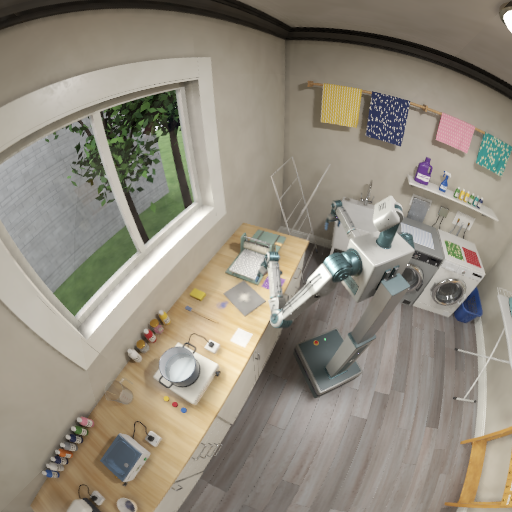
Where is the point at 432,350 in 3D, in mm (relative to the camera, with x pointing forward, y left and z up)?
(1943, -2004, -1073)

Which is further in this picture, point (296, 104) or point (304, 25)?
point (296, 104)

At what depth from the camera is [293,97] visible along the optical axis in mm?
2063

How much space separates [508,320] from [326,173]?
2563 mm

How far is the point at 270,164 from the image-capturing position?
2.327m

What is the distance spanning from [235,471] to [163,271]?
171.8cm

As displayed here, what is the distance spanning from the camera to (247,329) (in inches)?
53.90

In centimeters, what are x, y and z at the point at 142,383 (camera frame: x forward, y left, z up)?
(109.4, 65.9, -74.0)

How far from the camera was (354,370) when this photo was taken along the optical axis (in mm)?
1703

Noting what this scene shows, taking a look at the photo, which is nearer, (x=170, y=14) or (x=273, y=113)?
(x=170, y=14)

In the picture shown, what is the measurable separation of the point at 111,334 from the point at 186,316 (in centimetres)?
52.8

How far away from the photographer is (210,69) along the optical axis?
102.8 cm

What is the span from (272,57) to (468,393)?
3.901 meters

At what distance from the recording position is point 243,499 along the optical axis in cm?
111.8

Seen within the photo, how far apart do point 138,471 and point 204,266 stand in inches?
58.19

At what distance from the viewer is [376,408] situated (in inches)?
63.91

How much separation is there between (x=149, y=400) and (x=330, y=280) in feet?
3.783

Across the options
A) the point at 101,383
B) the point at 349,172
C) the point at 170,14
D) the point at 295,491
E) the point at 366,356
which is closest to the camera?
the point at 170,14

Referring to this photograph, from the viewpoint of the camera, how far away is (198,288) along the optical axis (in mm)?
1606

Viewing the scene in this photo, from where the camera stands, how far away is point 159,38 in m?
0.667

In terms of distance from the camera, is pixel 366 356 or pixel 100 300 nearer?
pixel 100 300

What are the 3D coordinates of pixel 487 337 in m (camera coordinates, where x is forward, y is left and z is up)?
(1.689, -2.834, -0.998)

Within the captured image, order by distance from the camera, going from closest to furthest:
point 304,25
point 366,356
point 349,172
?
point 304,25 → point 366,356 → point 349,172
